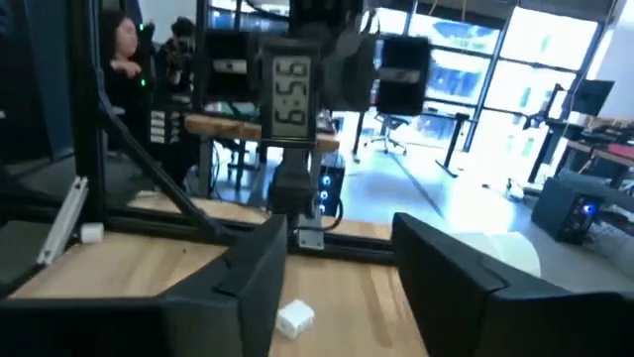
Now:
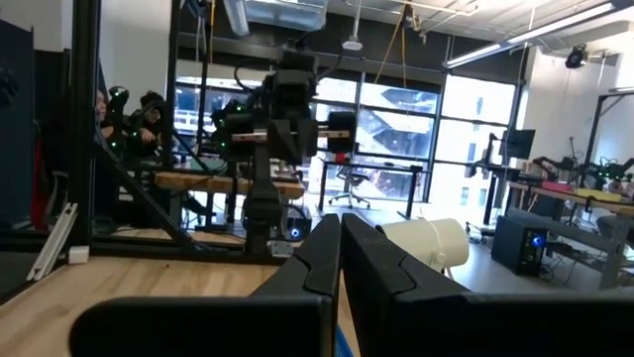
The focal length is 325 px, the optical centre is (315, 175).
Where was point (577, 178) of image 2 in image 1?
out of view
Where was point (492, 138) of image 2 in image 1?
[558, 89]
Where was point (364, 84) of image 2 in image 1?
[414, 16]
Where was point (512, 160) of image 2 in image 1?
[574, 113]
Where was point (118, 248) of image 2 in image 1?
[134, 225]
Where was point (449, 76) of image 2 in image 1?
[516, 9]
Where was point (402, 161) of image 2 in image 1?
[447, 106]
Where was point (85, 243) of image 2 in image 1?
[99, 220]
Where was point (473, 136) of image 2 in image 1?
[531, 80]
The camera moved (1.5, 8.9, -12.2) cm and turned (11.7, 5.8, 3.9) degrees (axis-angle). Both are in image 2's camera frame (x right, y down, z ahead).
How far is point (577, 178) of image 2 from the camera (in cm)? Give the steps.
Same point in image 1: out of view, so can't triangulate
Estimated depth ≈ 321.7 cm
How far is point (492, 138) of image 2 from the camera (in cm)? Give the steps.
Same point in image 1: (558, 89)
Lens distortion: small
Corrected for the turn = (558, 89) rotated by (-11.7, -5.8, -3.9) degrees = (499, 147)
Shift in y = 147 - 138 = 9 px, too small to triangulate
Estimated depth ≈ 366.4 cm
